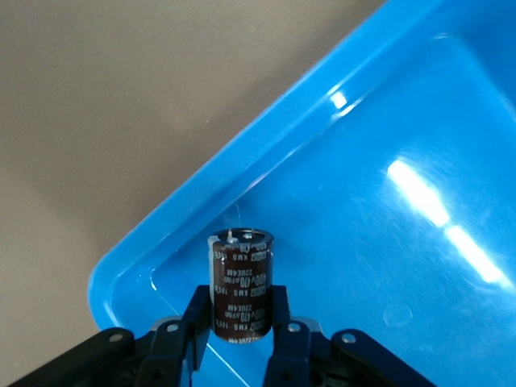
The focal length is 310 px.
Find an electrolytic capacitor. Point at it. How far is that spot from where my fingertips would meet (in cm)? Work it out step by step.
Where the fingertips would meet: at (240, 315), depth ≈ 16.4 cm
Electrolytic capacitor: at (240, 282), depth ≈ 13.0 cm
Forward = object depth - fingertip depth = 13.0 - 16.4 = -3.4 cm
Right of the fingertips ≈ 0.2 cm
Down from the fingertips ≈ -2.7 cm
Straight-line distance = √(forward² + right² + down²) = √((-3.4)² + 0.2² + (-2.7)²) = 4.3 cm
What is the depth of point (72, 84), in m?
0.17
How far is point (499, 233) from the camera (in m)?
0.16
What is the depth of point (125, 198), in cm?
18.5
